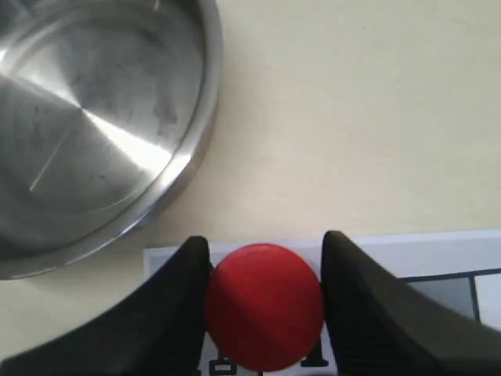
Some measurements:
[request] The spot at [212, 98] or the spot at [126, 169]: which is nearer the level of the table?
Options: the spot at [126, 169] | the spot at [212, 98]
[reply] the spot at [126, 169]
